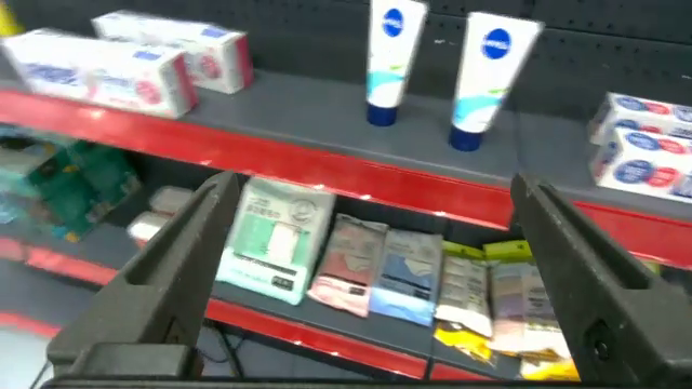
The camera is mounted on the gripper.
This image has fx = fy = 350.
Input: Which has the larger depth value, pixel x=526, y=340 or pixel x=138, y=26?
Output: pixel x=526, y=340
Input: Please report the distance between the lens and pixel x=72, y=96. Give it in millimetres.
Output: 418
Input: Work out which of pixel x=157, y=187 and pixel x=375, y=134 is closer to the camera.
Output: pixel x=375, y=134
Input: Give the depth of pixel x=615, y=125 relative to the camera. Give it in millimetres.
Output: 369
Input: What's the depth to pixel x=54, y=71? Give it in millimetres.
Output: 397
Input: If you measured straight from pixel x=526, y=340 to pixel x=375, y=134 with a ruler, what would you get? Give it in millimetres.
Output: 462
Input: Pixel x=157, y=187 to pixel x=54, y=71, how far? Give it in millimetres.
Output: 561
